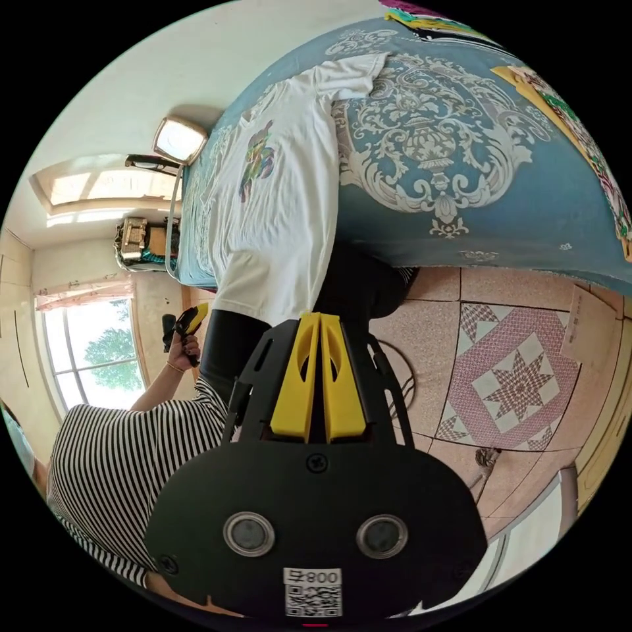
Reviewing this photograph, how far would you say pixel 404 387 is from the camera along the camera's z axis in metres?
0.80

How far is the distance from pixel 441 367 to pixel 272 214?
829 mm

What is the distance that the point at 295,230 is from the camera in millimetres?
325

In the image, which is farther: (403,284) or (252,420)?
(403,284)

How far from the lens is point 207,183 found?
26.27 inches

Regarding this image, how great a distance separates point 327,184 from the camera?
260mm

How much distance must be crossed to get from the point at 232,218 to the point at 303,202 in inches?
12.36

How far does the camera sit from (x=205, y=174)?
2.279 ft

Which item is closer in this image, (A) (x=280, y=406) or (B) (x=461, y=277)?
(A) (x=280, y=406)

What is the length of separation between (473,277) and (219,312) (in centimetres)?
86.9

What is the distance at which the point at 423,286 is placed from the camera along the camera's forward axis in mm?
688

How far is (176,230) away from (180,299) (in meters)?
1.51

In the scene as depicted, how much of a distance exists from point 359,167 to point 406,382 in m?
0.85

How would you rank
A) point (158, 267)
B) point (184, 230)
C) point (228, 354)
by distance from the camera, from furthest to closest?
point (158, 267) → point (184, 230) → point (228, 354)

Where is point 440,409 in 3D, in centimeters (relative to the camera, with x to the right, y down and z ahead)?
(56.8, 40.7, 68.4)

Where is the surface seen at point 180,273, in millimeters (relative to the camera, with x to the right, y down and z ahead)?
(-955, -329, 1039)

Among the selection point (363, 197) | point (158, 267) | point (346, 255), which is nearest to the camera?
point (363, 197)

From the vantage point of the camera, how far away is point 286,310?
1.175 feet

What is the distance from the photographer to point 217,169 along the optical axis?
56.4cm

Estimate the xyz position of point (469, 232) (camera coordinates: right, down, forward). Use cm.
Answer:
(21.5, -12.6, 18.9)

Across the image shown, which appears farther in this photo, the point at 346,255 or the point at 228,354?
the point at 228,354

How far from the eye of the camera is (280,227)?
344 millimetres

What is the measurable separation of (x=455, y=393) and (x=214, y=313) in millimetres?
955
